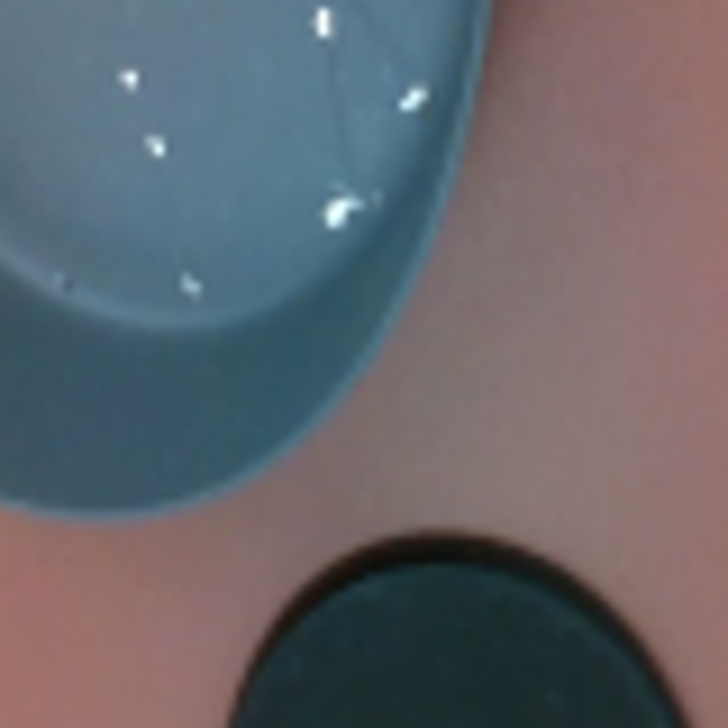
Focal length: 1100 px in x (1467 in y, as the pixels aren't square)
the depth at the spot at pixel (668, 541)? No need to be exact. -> 21 cm
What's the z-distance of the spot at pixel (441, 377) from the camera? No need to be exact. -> 21 cm
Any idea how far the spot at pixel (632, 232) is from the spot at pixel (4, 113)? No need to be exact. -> 11 cm
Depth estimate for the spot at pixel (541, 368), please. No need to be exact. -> 21 cm
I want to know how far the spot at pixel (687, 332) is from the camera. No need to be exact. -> 20 cm
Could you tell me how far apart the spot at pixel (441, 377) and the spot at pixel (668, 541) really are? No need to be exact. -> 5 cm
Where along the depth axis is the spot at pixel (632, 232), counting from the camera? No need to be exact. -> 20 cm
